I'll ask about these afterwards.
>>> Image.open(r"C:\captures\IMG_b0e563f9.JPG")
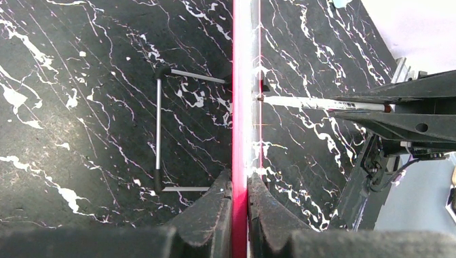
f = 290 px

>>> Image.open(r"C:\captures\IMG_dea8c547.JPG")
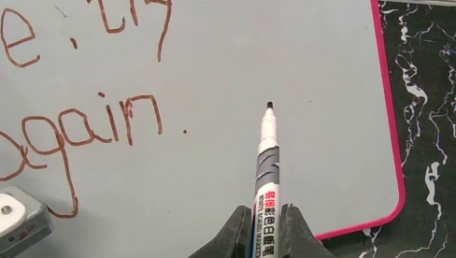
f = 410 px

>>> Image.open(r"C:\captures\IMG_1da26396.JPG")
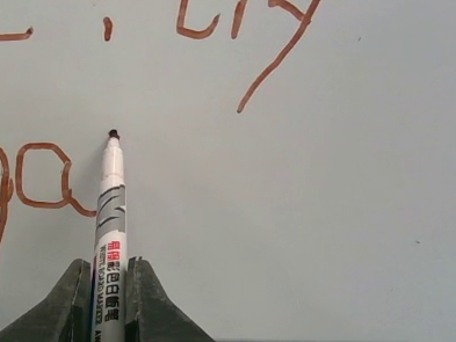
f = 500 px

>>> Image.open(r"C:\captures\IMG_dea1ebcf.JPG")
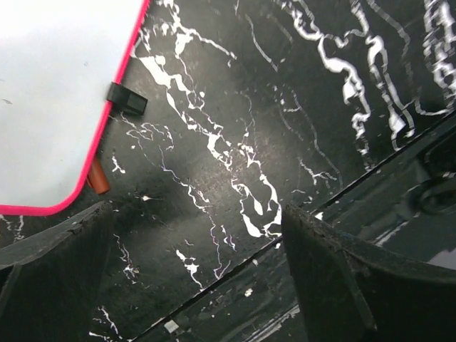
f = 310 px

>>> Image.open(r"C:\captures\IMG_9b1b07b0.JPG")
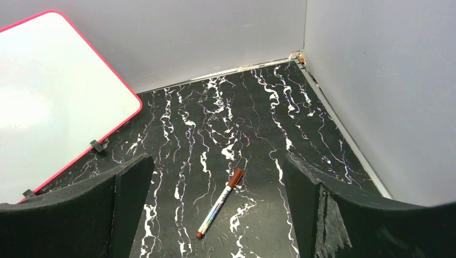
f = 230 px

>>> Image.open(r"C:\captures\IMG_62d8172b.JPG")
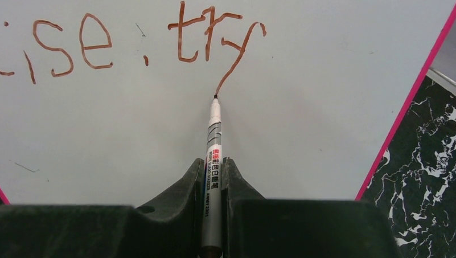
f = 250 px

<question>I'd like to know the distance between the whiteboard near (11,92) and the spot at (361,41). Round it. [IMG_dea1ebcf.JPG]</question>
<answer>29 centimetres</answer>
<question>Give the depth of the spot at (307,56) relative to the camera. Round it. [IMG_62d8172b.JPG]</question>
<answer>20 centimetres</answer>
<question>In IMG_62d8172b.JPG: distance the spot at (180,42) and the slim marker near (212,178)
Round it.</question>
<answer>12 centimetres</answer>
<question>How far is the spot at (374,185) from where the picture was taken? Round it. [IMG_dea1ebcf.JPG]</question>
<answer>31 centimetres</answer>
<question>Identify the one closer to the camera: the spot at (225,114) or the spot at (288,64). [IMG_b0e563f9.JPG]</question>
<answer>The spot at (225,114)</answer>
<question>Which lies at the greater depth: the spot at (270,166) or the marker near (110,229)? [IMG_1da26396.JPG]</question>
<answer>The spot at (270,166)</answer>
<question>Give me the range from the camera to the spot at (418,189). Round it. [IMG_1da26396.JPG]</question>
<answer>25 centimetres</answer>
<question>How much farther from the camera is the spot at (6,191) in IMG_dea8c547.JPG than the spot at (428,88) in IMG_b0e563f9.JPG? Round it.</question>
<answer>6 centimetres</answer>
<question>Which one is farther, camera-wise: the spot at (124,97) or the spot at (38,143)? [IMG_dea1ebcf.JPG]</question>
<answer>The spot at (124,97)</answer>
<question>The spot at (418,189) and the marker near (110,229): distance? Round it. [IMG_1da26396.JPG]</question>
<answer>16 centimetres</answer>
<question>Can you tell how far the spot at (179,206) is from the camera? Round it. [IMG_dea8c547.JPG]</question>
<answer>35 centimetres</answer>
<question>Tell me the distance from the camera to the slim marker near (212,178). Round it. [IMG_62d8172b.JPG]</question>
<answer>13 centimetres</answer>
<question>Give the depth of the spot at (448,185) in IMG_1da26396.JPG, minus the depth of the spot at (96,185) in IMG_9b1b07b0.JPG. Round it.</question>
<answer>17 centimetres</answer>
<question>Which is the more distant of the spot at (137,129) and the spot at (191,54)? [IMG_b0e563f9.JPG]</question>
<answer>The spot at (191,54)</answer>
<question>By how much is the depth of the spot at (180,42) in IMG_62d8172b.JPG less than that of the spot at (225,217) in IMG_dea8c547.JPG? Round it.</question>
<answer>16 centimetres</answer>
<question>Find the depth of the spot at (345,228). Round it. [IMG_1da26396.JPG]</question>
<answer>25 centimetres</answer>
